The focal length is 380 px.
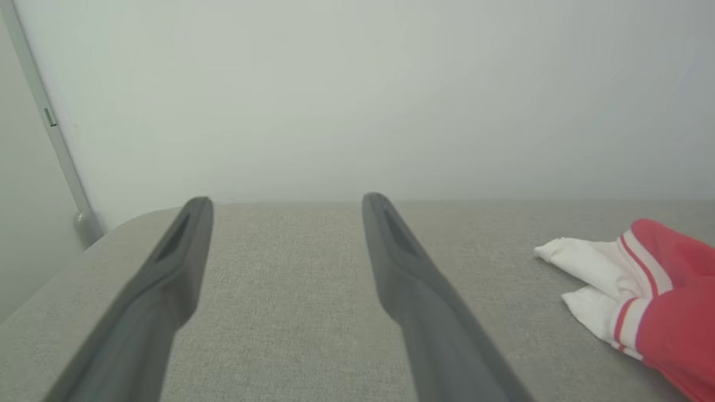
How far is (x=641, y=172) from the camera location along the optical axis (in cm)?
64.7

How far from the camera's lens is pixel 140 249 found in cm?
41.3

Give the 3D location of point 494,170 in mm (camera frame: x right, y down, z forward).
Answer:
(222, -51, 656)

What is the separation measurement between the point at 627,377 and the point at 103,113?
0.802 metres

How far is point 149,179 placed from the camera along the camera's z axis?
2.325 feet

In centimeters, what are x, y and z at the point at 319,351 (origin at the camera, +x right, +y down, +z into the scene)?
(-2.8, 10.7, 27.5)

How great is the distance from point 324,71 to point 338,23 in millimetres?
74

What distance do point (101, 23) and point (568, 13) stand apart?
0.726m

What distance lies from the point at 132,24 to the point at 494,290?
65.4cm

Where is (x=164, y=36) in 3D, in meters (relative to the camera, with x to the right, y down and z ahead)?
(-0.320, -0.274, 0.577)

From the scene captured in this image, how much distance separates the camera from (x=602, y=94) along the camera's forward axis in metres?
0.594

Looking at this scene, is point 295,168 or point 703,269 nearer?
point 703,269

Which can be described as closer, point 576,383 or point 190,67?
point 576,383

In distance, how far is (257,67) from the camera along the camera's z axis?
23.42 inches

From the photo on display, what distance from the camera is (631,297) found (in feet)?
0.944

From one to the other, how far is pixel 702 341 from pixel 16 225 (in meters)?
0.859

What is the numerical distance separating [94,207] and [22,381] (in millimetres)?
601

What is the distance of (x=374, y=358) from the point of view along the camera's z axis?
0.882ft

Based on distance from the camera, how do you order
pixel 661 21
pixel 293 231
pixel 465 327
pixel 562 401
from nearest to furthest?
pixel 465 327 < pixel 562 401 < pixel 293 231 < pixel 661 21

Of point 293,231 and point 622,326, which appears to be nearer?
point 622,326

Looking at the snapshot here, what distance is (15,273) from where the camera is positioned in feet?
1.921

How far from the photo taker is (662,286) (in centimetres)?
27.8

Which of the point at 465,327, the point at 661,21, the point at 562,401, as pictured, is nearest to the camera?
the point at 465,327
